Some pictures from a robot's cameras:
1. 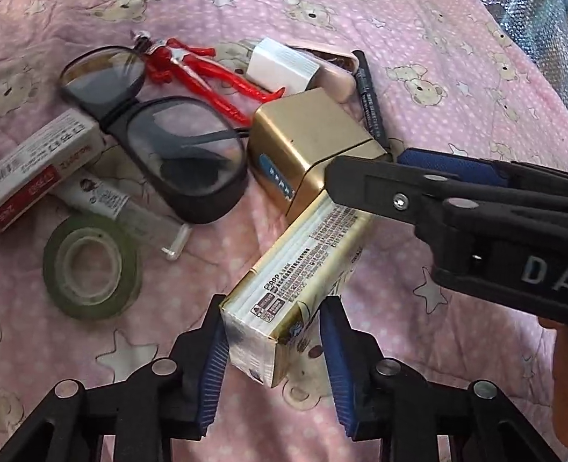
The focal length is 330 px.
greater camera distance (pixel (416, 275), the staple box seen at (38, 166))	Pixel (416, 275)
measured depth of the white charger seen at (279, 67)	0.192 meters
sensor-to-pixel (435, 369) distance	0.168 meters
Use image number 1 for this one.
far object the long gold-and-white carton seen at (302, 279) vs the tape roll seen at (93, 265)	The tape roll
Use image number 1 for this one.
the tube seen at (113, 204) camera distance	0.143 meters
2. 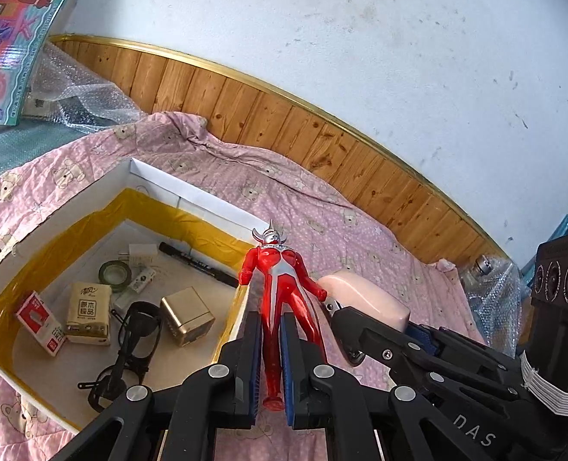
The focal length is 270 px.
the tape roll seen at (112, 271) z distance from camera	0.303 meters
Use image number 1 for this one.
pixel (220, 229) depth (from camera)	0.164 meters
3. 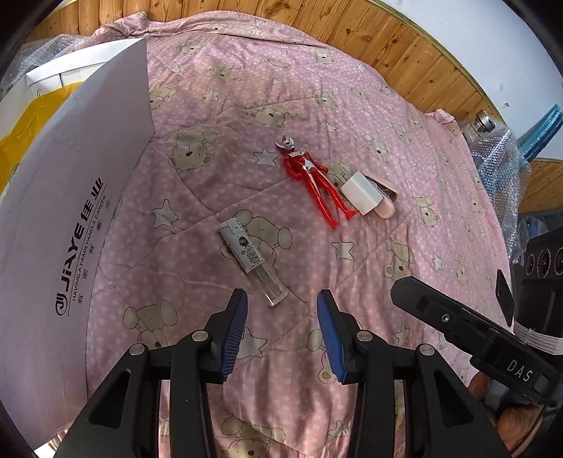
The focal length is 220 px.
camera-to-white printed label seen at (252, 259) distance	0.177 meters
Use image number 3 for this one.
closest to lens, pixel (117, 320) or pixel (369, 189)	Pixel (117, 320)
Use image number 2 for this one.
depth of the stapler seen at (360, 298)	0.140 meters
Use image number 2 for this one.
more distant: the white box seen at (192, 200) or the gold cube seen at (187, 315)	The white box
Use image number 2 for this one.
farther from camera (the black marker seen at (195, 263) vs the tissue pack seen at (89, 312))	The black marker
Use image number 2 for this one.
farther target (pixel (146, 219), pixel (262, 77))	Pixel (262, 77)
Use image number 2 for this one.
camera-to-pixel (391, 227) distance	0.778 meters
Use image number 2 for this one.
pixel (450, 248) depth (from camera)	0.787 meters
